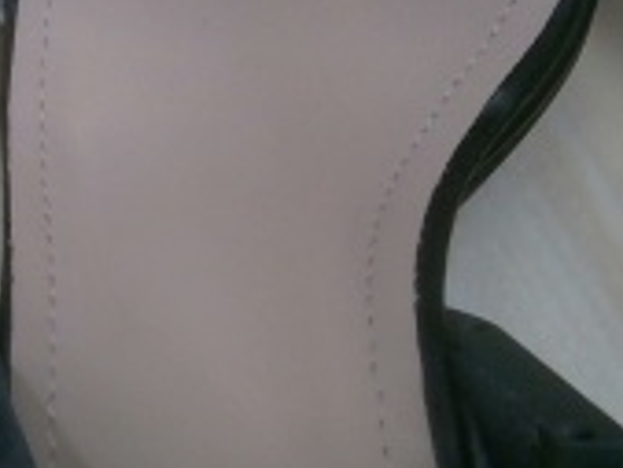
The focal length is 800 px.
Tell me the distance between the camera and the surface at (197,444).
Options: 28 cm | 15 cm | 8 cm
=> 8 cm
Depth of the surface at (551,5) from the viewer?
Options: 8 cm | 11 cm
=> 11 cm
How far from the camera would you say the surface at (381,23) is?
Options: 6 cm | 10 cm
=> 10 cm
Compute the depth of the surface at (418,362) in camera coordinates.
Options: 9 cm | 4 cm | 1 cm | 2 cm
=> 9 cm
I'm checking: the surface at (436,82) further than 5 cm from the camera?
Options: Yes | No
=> Yes
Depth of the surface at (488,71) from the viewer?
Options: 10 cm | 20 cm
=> 10 cm
